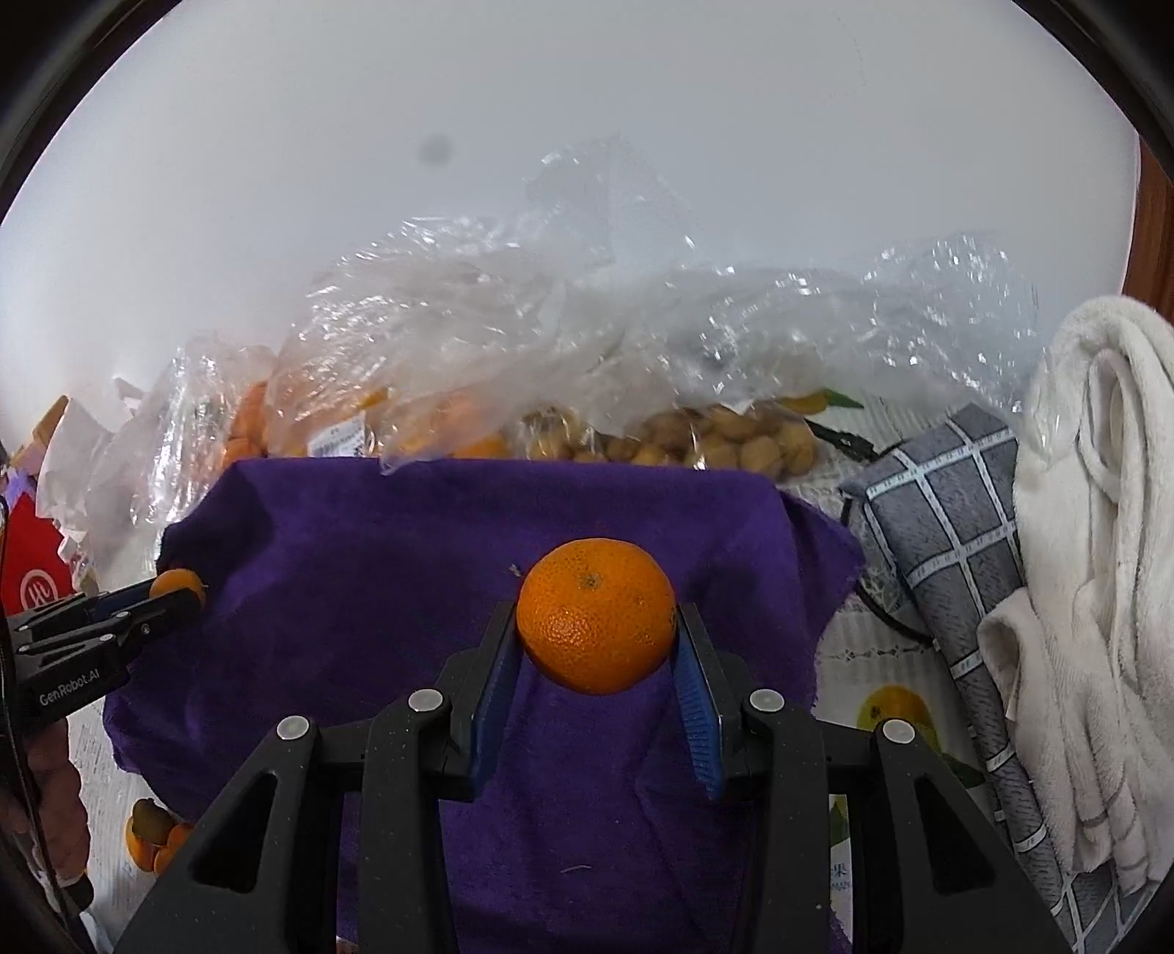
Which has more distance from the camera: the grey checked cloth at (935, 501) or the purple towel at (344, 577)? The purple towel is more distant.
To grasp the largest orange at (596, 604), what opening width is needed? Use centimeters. My estimate is 3.7 cm.
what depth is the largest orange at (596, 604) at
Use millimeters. 98 mm.
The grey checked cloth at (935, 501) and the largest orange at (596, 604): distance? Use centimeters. Around 16.0 cm, point to point.
